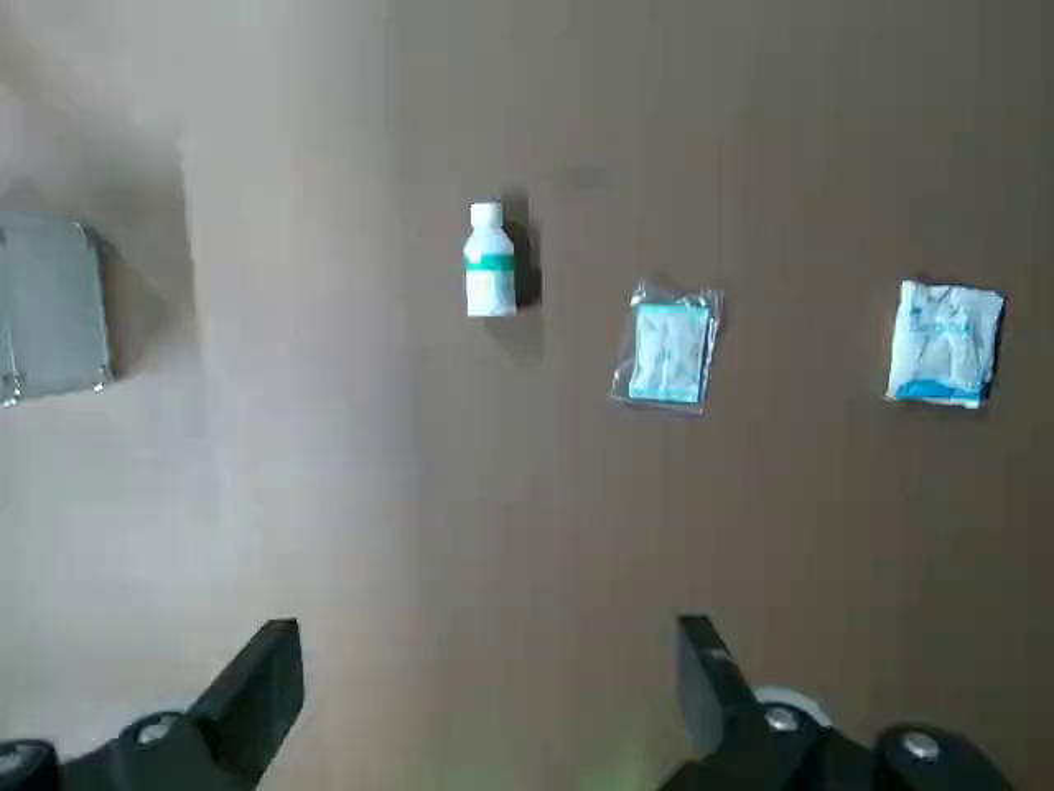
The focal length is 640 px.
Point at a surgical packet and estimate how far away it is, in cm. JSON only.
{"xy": [671, 328], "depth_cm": 60.2}
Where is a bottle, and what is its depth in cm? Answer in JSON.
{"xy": [488, 248], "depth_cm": 56.0}
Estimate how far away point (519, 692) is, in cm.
67.2
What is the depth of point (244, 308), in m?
0.631
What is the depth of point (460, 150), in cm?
59.2
